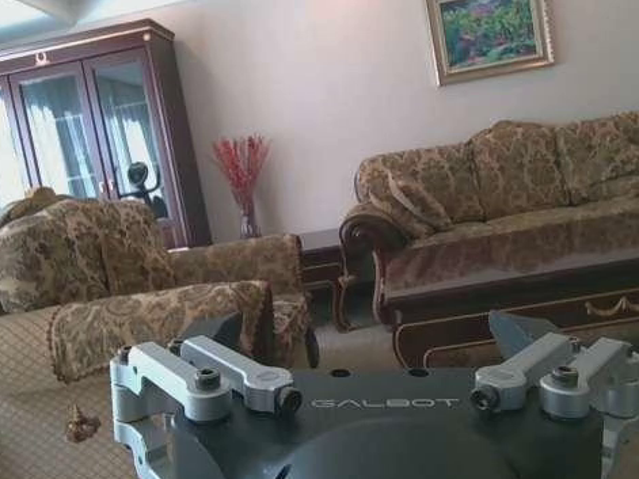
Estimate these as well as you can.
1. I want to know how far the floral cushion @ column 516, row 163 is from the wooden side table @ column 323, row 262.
1380 mm
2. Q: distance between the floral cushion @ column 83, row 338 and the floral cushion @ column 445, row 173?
2429 mm
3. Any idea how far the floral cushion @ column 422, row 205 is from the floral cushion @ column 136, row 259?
1559 mm
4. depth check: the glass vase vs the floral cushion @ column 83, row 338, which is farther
The glass vase
